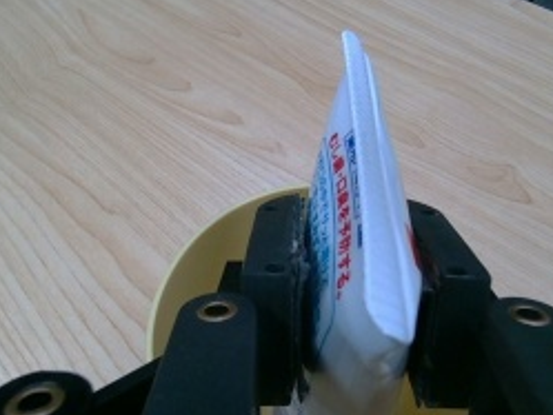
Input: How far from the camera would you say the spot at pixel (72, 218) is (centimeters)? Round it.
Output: 27
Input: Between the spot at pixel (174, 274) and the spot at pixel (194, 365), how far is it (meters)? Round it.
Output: 0.07
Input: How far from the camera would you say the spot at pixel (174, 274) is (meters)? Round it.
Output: 0.13
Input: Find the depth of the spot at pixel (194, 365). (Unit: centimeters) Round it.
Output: 6
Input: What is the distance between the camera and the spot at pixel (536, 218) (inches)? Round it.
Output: 10
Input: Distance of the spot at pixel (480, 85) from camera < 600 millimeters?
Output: yes
